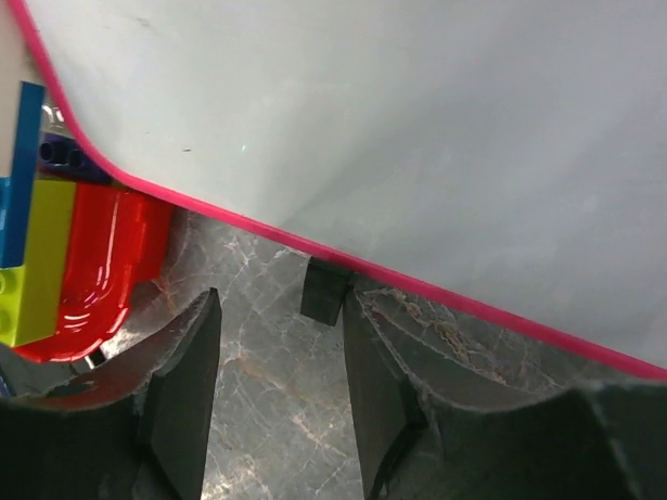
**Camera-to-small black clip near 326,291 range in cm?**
The estimated depth of the small black clip near 326,291 from the camera is 15.8cm.

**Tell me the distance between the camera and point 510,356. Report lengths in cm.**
The photo places point 510,356 at a depth of 16.1cm.

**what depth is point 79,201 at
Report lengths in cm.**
Point 79,201 sits 17.1cm from the camera.

